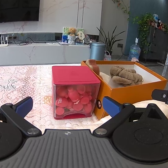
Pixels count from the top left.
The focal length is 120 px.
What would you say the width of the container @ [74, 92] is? 116 mm.
